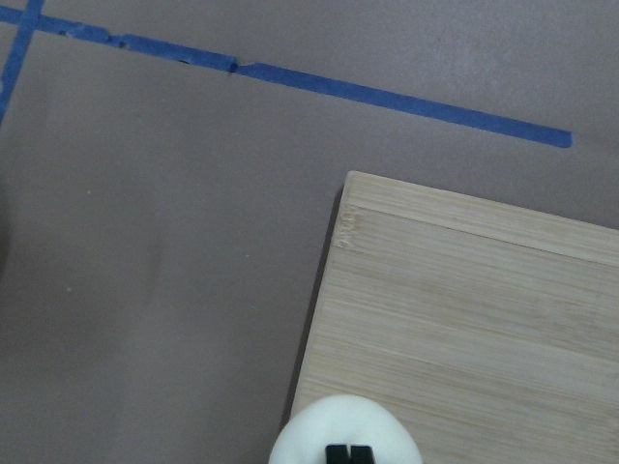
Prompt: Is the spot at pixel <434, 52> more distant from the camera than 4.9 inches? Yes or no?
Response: Yes

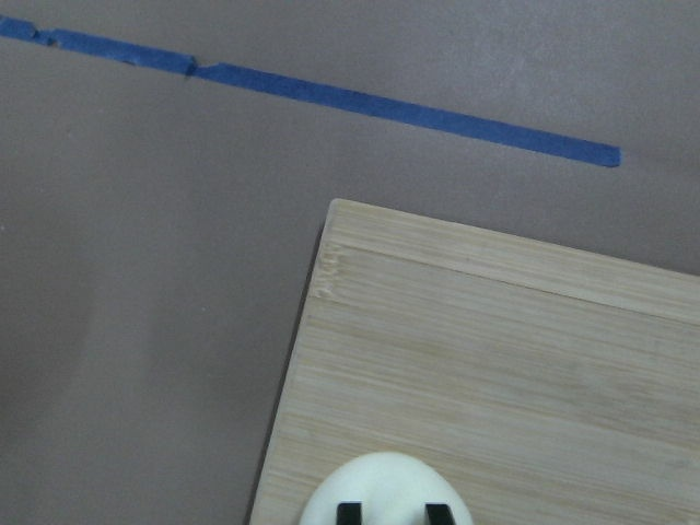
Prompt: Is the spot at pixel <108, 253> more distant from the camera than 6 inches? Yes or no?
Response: Yes

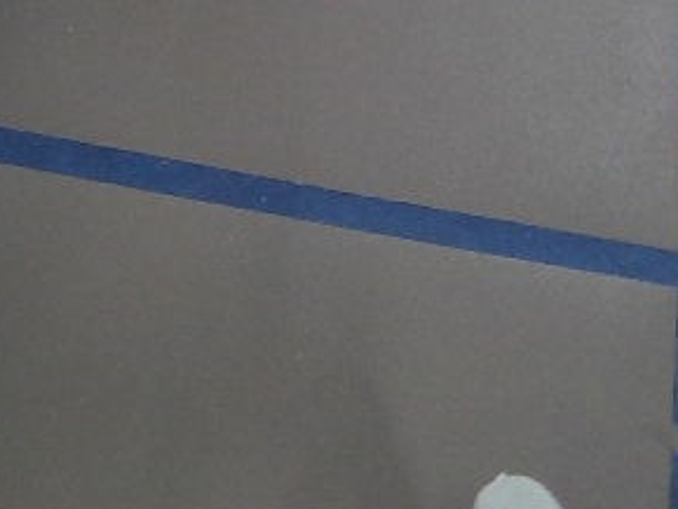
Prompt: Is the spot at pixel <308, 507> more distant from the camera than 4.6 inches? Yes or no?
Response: Yes

